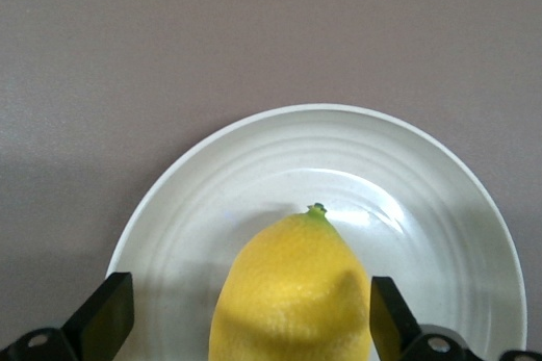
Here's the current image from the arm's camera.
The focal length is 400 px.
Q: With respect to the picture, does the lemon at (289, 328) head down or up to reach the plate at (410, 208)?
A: up
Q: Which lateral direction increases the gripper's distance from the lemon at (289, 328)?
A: left
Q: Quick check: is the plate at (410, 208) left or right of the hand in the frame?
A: right
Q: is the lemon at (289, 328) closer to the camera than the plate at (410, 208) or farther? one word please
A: closer
